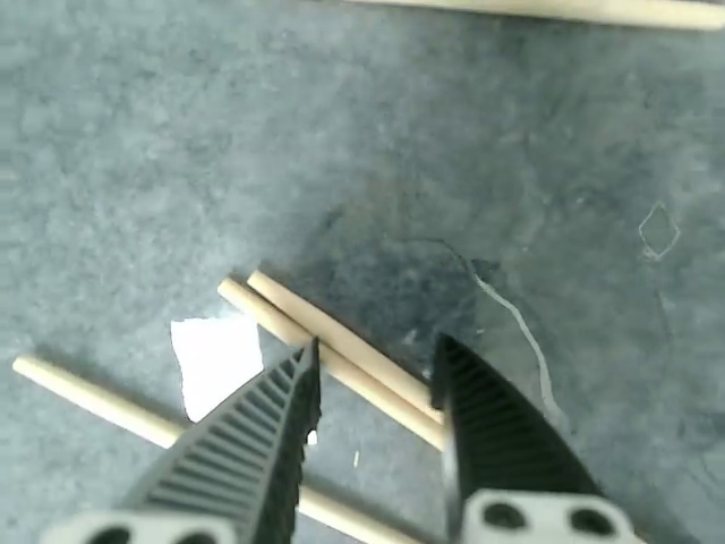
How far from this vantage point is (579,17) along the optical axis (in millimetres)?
107

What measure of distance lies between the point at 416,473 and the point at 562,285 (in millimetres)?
61

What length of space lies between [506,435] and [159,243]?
8.8 cm

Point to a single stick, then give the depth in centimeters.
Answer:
(92, 397), 12.7 centimeters

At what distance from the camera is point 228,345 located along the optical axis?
0.419 feet

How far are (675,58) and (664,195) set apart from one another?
29mm

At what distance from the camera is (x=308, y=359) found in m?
0.114

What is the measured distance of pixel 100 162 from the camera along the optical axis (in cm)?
11.8

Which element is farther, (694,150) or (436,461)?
(436,461)

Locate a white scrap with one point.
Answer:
[216,355]

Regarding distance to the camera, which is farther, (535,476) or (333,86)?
(333,86)

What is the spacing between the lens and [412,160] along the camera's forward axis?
11.6 cm

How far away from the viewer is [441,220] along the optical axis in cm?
11.9

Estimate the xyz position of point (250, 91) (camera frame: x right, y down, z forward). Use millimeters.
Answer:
(-24, -40, 113)

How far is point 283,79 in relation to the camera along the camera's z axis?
0.112 m

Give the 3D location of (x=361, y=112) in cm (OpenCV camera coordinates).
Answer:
(0.0, -3.5, 11.3)

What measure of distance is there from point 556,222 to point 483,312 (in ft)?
0.088

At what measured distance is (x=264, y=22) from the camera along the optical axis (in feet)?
0.359

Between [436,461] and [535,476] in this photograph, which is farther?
[436,461]
